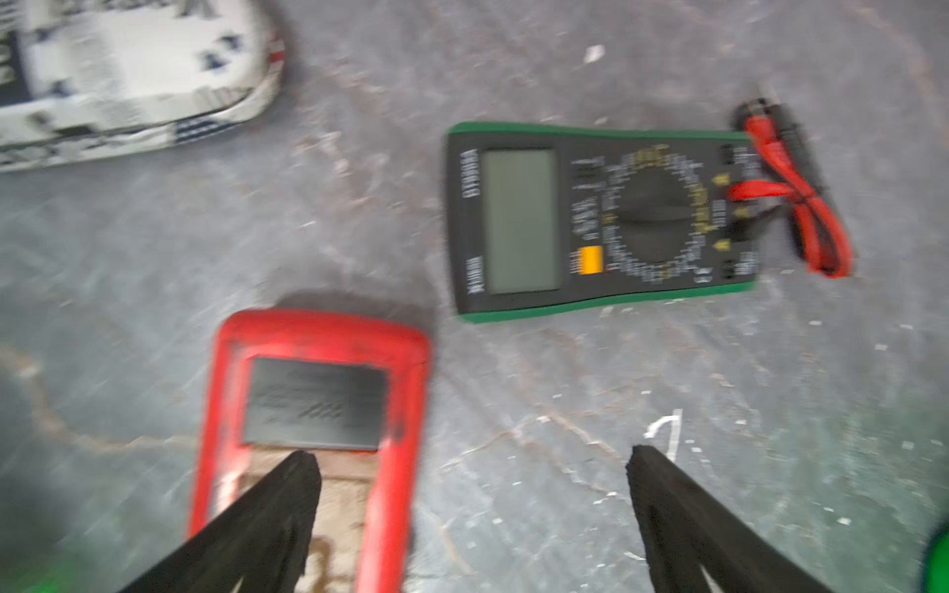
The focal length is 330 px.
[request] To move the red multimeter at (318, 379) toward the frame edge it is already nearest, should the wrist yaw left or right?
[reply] right
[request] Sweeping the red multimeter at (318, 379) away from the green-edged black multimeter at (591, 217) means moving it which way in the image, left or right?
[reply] left
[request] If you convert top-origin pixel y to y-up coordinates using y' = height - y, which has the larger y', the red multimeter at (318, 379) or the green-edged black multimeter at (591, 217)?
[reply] the green-edged black multimeter
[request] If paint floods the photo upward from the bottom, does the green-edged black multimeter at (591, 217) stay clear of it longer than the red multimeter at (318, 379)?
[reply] yes
